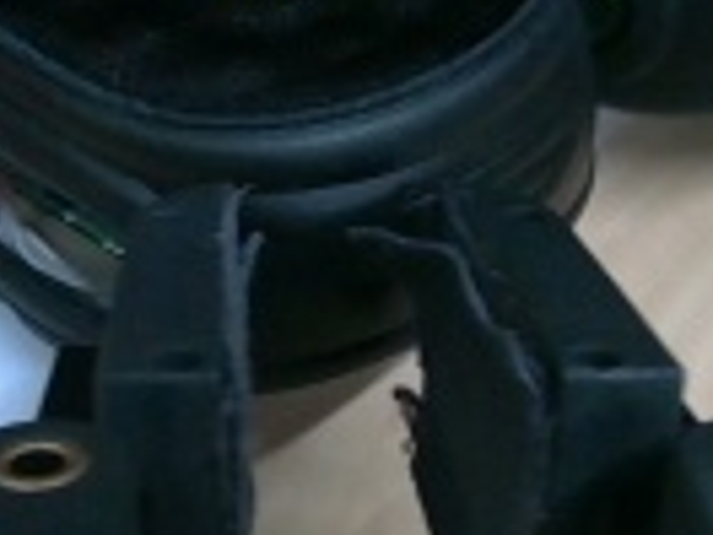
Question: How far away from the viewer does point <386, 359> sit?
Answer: 0.104 meters

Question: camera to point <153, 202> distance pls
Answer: 0.094 meters

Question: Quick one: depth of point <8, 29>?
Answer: 0.106 meters

